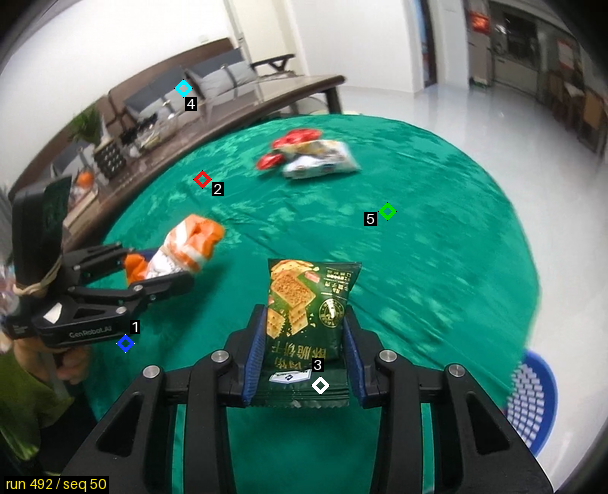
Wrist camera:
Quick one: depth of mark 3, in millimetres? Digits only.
93
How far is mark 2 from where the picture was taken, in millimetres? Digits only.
386
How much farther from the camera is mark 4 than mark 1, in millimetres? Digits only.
1242
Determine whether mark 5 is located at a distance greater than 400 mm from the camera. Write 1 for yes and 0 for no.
0
